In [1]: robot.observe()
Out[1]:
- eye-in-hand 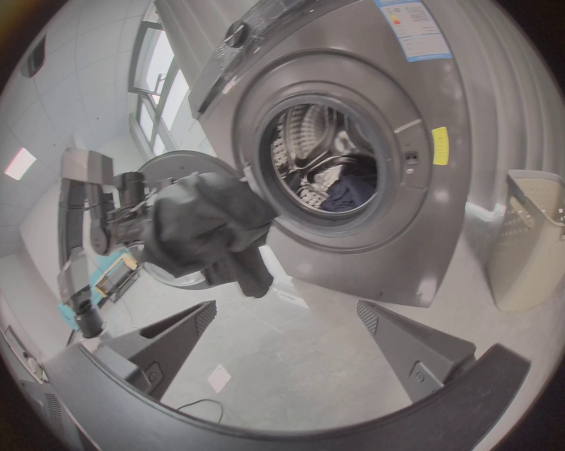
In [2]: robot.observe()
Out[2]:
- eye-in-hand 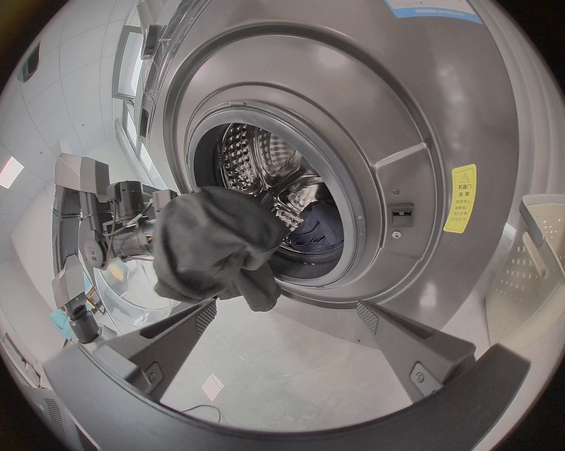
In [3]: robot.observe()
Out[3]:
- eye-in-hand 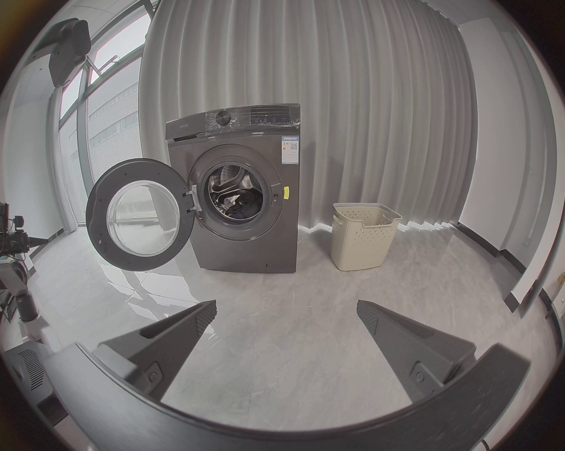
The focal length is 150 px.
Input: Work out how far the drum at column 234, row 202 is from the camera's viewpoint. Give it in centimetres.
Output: Roughly 87.3 centimeters
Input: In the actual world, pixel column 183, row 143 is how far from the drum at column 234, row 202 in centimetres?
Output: Roughly 42.3 centimeters
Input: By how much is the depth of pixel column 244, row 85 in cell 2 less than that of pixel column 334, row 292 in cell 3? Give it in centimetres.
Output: 62.5 centimeters
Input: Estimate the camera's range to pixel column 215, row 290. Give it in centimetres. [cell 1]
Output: Roughly 86.7 centimeters
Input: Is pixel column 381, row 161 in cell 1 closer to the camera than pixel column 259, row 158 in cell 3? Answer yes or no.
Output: Yes
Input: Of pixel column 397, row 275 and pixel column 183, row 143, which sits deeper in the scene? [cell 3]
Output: Pixel column 397, row 275
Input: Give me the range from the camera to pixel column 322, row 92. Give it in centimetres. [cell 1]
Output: Roughly 19.3 centimeters
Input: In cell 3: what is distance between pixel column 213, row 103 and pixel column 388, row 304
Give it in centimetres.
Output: Roughly 165.6 centimeters
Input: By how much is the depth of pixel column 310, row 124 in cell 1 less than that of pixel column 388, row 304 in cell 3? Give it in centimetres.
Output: 12.1 centimeters
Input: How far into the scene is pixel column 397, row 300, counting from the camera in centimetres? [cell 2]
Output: Roughly 16.2 centimeters
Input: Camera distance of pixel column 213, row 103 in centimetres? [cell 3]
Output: Roughly 85.6 centimeters
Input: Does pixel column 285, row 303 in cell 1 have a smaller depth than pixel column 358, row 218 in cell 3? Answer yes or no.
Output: Yes
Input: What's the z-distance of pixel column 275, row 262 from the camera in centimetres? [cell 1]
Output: Roughly 86.5 centimeters
